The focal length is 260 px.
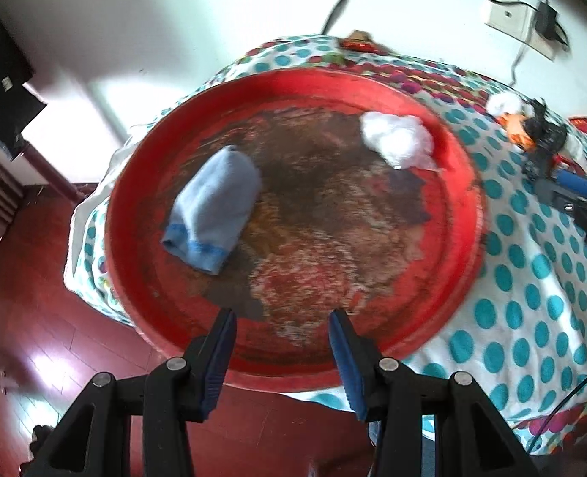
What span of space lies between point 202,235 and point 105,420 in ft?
0.490

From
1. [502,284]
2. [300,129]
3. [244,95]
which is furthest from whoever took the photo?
[244,95]

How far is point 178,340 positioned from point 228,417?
26.82 inches

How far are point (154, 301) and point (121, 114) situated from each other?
751mm

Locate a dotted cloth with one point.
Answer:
(539,290)

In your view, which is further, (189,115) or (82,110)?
(82,110)

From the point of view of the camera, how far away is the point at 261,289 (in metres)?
0.184

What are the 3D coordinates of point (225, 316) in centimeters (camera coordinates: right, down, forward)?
(-2.8, 3.3, 10.3)

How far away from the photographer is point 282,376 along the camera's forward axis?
0.120m

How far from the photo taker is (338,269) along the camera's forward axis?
0.186m

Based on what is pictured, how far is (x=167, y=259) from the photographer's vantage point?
0.201m

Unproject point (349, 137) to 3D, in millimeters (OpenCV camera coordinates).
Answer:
(59, -105, 251)

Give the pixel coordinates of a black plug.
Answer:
(548, 20)

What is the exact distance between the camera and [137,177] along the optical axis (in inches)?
8.80

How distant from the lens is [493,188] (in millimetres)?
207

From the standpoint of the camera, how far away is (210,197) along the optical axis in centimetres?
18.6

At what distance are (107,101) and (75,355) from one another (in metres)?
1.001

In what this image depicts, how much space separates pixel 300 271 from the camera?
0.616 ft

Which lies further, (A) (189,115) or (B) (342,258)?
(A) (189,115)
